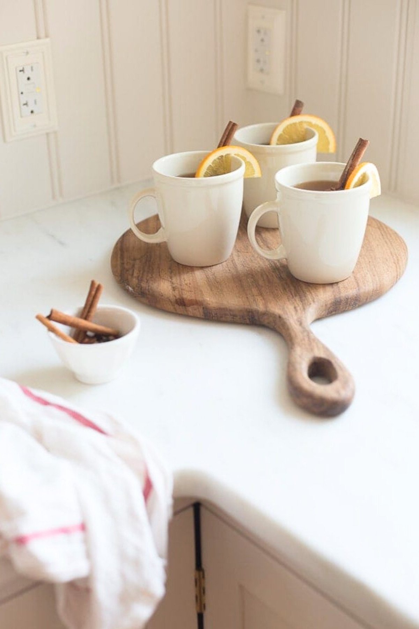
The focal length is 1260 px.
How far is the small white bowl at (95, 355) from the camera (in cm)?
119.9
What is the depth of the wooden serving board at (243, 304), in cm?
133.0
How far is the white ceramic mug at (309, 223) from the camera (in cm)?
131.3
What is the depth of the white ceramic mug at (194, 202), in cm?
135.8
